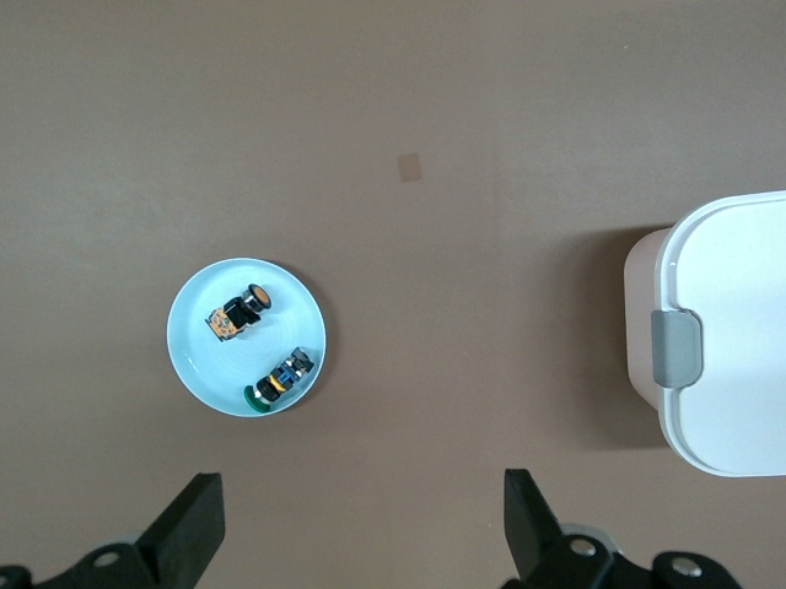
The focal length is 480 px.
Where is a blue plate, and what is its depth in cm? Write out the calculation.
Position in the image: (214, 368)
Opposite edges: (167, 338), (326, 338)
Apparent size = 326 - 167 = 159 px
Physical size ≈ 18.6 cm
Depth = focal length · physical size / apparent size = 480 · 18.6 / 159 = 56.2 cm
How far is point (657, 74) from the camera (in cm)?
50.3
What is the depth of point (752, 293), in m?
0.374
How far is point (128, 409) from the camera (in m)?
0.580
